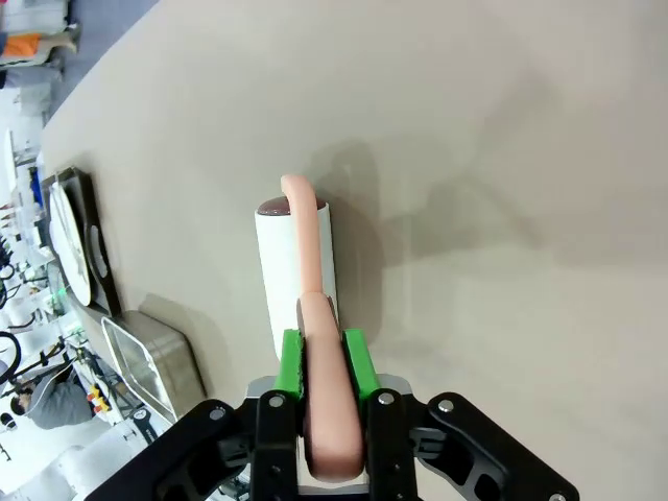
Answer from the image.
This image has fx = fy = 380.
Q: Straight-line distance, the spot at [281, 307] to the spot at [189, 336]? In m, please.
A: About 0.261 m.
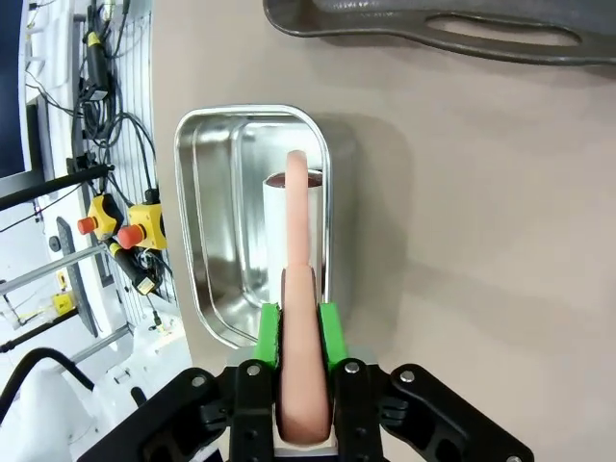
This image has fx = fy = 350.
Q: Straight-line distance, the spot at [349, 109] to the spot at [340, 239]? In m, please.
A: About 0.085 m.
